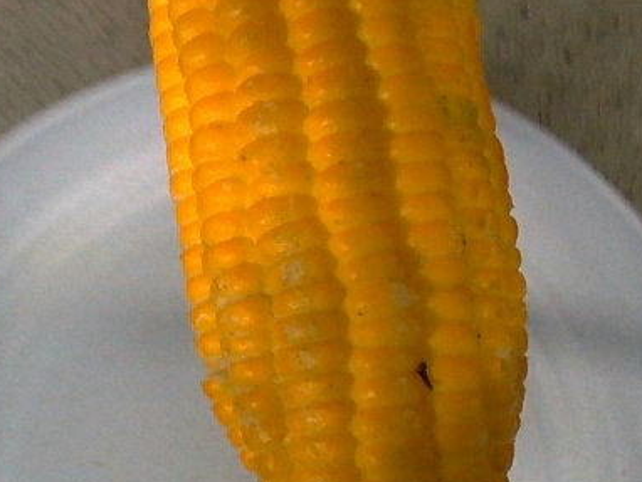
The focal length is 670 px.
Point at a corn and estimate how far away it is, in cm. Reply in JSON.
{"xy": [355, 284], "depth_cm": 7.6}
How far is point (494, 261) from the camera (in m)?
0.08
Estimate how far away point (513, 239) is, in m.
0.09
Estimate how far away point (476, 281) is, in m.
0.08
